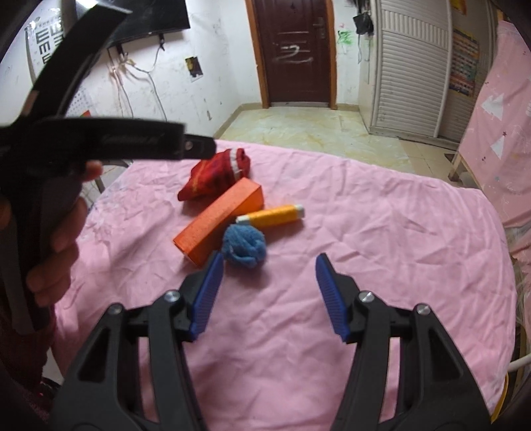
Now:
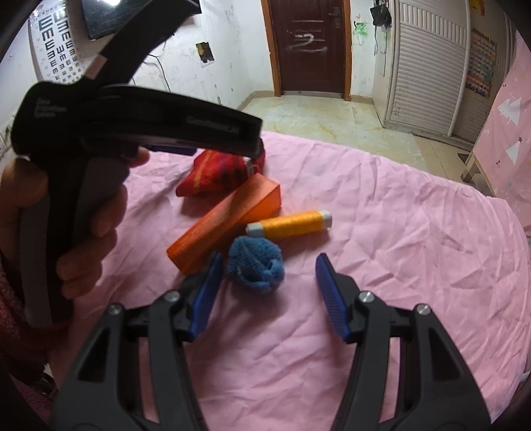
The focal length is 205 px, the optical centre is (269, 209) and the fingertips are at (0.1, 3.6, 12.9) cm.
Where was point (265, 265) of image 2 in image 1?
[251, 244]
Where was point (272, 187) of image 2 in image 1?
[255, 187]
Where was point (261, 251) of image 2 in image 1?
[248, 234]
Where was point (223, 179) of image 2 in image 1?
[216, 183]
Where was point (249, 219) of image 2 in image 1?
[238, 213]
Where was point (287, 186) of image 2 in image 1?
[269, 187]
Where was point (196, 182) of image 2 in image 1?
[194, 188]
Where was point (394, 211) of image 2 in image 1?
[360, 203]
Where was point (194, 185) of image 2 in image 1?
[193, 190]
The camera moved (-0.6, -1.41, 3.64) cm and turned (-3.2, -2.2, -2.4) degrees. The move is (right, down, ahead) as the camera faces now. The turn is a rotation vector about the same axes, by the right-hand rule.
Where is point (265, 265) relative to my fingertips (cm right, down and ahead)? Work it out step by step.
Same point in image 1: (251, 244)
Lens distortion: small
Corrected for the turn = (251, 244) rotated by (3.2, 2.2, 2.4) degrees = (258, 232)
Disparity in y = 232 - 265 = -33 px
Pixels from centre = 232 - 209 = 23 px
Depth = (focal length * move down - pixels from centre * move ahead) / disparity = (205 * (-1.41) - 23 * 3.64) / (-33) = (-289.05 - 83.72) / (-33) = -372.77 / (-33) = 11.3 cm
Right of the camera = (x - centre x) * depth / focal length = (265 - 269) * 11.3 / 205 = -0.2 cm
Down from the camera = (y - centre y) * depth / focal length = (265 - 209) * 11.3 / 205 = 3.1 cm
From the fingertips = (right, down, depth) - fingertips = (-0.2, 3.1, 11.3) - (0.1, 3.6, 12.9) = (-0.3, -0.5, -1.6) cm
If I closed now, would that point be between the fingertips? yes
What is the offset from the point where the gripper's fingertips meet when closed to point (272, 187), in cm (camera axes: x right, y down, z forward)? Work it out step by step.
Same point in image 1: (255, 187)
Lens distortion: small
Corrected for the turn = (255, 187) rotated by (3.2, 2.2, 2.4) degrees = (264, 175)
Disparity in y = 175 - 187 = -12 px
Pixels from centre = 175 - 209 = -34 px
Depth = (focal length * move down - pixels from centre * move ahead) / disparity = (205 * (-1.41) - (-34) * 3.64) / (-12) = (-289.05 - (-123.76)) / (-12) = -165.29 / (-12) = 13.8 cm
Right of the camera = (x - centre x) * depth / focal length = (272 - 269) * 13.8 / 205 = 0.2 cm
Down from the camera = (y - centre y) * depth / focal length = (187 - 209) * 13.8 / 205 = -1.5 cm
From the fingertips = (right, down, depth) - fingertips = (0.2, -1.5, 13.8) - (0.1, 3.6, 12.9) = (0.1, -5.1, 0.9) cm
If I closed now, would that point be between the fingertips? no
